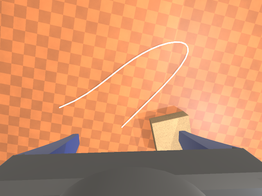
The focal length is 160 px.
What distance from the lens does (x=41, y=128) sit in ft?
1.27

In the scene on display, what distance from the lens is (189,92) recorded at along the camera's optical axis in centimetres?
38.7

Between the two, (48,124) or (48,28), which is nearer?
(48,28)

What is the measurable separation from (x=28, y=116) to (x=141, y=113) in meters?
0.28

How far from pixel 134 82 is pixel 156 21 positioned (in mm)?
143

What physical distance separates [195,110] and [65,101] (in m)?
0.33

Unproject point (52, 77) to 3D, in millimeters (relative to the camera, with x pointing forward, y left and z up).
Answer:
(363, 183, 48)

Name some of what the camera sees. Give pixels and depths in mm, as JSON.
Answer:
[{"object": "box", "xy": [169, 130], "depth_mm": 367}]

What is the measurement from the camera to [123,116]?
0.39m

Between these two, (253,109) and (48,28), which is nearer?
(48,28)

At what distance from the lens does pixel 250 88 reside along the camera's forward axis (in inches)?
15.49

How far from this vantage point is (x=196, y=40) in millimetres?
362

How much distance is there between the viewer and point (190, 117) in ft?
1.32

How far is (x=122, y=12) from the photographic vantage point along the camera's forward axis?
341 mm

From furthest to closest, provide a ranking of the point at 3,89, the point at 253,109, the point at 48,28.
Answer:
the point at 253,109
the point at 3,89
the point at 48,28

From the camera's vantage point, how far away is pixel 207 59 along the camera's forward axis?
37.2 centimetres

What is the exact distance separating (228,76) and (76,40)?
0.37 meters

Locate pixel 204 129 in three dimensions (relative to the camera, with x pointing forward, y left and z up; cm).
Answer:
(41.1, -19.4, -8.2)
